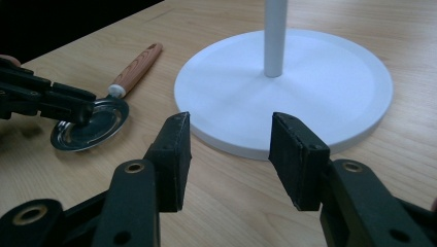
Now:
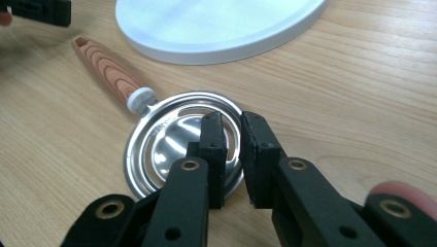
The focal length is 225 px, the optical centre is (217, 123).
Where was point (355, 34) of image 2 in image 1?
[421, 150]
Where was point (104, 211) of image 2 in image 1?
on the gripper
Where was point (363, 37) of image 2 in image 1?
[432, 155]
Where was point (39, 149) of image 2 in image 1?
hidden
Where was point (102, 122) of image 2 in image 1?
hidden
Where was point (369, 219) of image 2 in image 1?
on the gripper
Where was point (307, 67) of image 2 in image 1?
hidden
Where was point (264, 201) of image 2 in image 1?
on the gripper
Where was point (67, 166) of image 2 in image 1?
out of view
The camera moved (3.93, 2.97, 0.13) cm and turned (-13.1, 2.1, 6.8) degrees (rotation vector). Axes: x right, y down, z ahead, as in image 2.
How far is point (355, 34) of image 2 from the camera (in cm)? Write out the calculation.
Same point in image 1: (421, 150)
Lens distortion: small
Without the rotation = (421, 150) rotated by (13.1, -2.1, -6.8) degrees = (407, 75)
Parallax in x = 407 - 355 = 52 px
Pixels from centre = 407 - 217 = 190 px
Depth = (focal length * move right - pixels from centre * move ahead) / parallax = (225 * 3.93 - 190 * 0.13) / 52 = (884.25 - 24.7) / 52 = 859.55 / 52 = 16.5 cm
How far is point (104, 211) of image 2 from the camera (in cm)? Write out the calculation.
Same point in image 1: it moves with the camera, so can't triangulate
Depth by eye ~ 5.6 cm
